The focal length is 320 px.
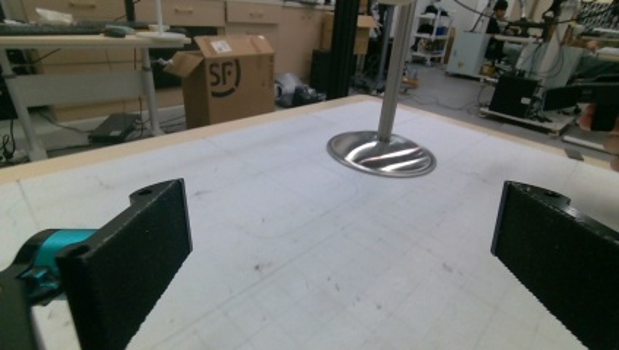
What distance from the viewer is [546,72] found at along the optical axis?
290.7 centimetres

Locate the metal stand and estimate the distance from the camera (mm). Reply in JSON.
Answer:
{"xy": [381, 149], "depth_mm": 428}

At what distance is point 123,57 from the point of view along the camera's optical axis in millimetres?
2071

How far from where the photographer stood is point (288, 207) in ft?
1.003

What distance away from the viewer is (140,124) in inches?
82.57

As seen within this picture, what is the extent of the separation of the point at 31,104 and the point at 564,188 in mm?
2069

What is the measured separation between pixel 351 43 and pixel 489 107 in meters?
2.103

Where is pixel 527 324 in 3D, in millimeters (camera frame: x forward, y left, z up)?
(207, -144, -99)

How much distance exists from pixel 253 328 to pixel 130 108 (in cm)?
261.7

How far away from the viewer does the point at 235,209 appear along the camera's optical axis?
0.297 m

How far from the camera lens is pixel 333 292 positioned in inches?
8.62

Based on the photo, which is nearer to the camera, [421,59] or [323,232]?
[323,232]

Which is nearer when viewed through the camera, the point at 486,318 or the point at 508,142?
the point at 486,318

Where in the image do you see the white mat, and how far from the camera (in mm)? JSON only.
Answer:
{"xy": [292, 241], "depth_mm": 263}

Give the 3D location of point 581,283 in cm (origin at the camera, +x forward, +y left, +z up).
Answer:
(6.6, -5.7, -2.3)

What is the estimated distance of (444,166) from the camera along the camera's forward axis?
419 millimetres

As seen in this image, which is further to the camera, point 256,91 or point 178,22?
point 178,22

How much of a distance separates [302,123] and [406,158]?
189 millimetres

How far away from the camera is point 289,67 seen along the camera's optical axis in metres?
3.291
